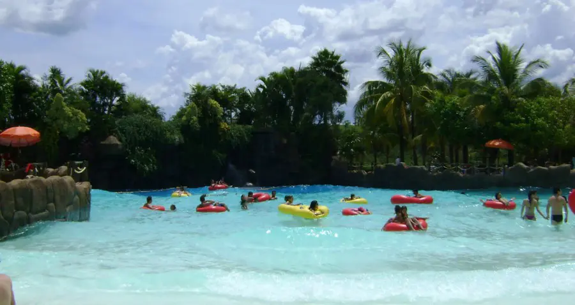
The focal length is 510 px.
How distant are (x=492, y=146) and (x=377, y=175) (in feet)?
21.9

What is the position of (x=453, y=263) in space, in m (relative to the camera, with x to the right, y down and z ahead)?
(2.93, 1.97, 8.96)

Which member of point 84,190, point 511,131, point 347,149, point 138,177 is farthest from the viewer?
point 347,149

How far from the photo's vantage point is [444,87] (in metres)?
30.3

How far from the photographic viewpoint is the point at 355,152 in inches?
1289

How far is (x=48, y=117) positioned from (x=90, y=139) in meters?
2.66

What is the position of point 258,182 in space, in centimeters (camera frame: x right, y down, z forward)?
(-173, 176, 3014)

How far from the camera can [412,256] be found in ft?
31.3

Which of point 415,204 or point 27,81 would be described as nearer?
point 415,204

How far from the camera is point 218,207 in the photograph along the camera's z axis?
16953 mm

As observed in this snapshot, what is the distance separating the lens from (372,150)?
3394cm

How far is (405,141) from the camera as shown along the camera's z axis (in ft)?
97.7

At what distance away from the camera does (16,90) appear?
24922 millimetres

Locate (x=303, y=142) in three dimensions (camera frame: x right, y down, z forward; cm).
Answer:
(98, -62, 3170)

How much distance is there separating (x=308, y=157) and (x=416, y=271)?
23.8 m

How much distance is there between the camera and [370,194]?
79.9ft

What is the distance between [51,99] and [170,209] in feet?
38.0

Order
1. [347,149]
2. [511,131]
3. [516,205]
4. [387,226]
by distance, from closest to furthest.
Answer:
[387,226], [516,205], [511,131], [347,149]

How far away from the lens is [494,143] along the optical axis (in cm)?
2317

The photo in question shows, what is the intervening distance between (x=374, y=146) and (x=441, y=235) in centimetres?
2018

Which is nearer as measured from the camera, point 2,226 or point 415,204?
point 2,226

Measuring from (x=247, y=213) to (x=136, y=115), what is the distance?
1303cm

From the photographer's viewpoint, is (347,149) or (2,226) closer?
(2,226)
